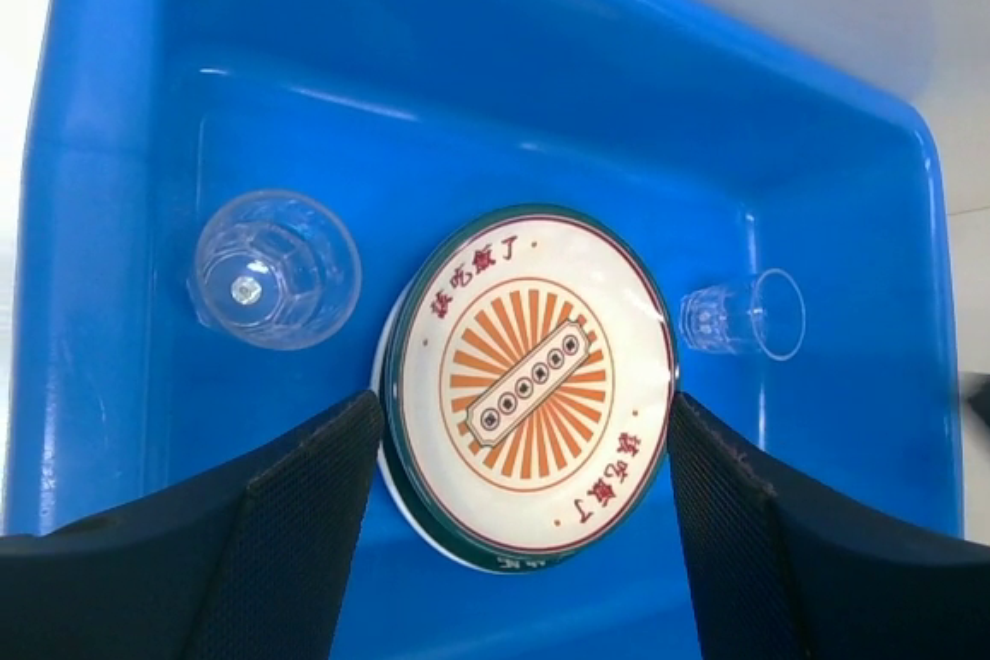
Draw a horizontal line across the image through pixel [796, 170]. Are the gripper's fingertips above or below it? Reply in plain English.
The gripper's fingertips appear below pixel [796, 170] in the image.

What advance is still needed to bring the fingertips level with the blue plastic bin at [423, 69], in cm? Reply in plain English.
The along-axis distance from the fingertips to the blue plastic bin at [423, 69] works out to 23.6 cm.

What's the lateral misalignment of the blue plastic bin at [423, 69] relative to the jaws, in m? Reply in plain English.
With respect to the gripper tips, the lateral displacement of the blue plastic bin at [423, 69] is 0.059 m left.

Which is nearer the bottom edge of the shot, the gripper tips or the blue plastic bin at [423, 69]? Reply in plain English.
The gripper tips are closer to the bottom edge than the blue plastic bin at [423, 69].

